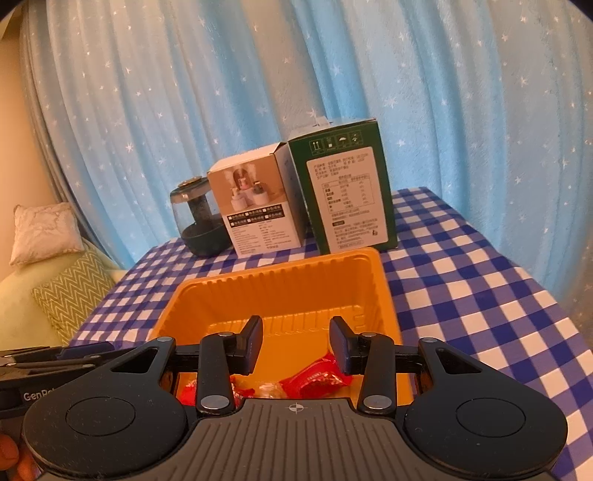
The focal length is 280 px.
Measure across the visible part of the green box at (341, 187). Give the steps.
True size ≈ 12.5 cm
Opposite edges: (303, 195), (388, 178)
Apparent size = √((388 − 303)² + (195 − 178)²) = 87 px
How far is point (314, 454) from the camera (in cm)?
4.2
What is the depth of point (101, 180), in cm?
102.4
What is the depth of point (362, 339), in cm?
9.5
